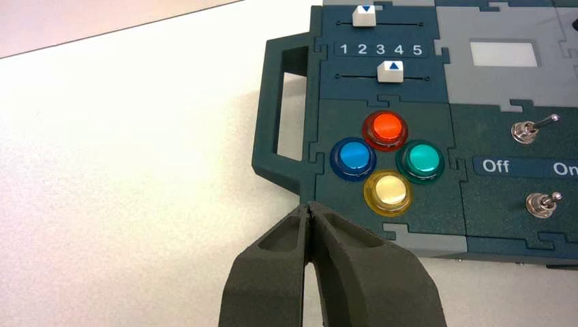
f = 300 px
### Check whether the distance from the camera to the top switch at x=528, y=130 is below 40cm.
yep

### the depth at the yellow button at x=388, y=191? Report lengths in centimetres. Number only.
19.5

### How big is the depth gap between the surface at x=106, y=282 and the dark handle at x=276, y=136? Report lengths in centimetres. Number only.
4.4

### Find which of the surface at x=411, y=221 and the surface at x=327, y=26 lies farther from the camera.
surface at x=327, y=26

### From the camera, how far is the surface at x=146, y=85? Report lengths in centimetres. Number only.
34.7

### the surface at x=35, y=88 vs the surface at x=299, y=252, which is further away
surface at x=35, y=88

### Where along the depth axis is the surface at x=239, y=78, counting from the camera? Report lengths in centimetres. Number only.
34.4

